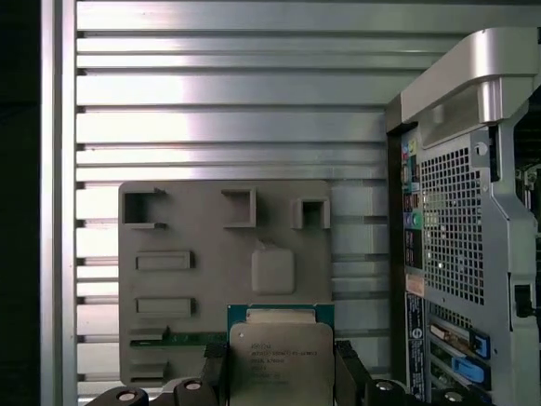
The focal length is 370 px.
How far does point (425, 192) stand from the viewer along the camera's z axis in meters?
0.33

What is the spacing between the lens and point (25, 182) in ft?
3.88

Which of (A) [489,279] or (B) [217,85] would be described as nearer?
(A) [489,279]

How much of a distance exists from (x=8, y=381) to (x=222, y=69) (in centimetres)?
132.2

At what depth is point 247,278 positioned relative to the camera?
377 millimetres

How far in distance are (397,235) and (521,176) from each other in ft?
0.47

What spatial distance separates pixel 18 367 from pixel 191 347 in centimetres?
115.2

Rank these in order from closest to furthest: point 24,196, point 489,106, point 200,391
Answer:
1. point 200,391
2. point 489,106
3. point 24,196

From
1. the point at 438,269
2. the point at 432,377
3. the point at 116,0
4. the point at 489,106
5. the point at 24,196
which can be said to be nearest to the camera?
the point at 489,106

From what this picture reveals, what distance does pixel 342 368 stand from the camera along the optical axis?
135 millimetres

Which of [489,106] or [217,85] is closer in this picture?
[489,106]

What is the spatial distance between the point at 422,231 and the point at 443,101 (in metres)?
0.12

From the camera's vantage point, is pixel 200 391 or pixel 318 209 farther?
pixel 318 209

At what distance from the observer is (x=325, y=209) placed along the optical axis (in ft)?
1.14

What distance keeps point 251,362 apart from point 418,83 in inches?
10.39

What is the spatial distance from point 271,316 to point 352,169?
26.9cm

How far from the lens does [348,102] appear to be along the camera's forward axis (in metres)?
0.40

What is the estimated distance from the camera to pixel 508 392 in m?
0.23

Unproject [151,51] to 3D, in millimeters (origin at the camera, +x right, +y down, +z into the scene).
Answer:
(-125, -160, 388)

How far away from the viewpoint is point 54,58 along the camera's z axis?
15.02 inches

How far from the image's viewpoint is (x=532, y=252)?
22.6cm

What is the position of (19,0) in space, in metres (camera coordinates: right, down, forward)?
(-0.831, -0.668, 1.196)

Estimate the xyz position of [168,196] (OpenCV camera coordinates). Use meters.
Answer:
(-0.105, -0.006, 0.377)
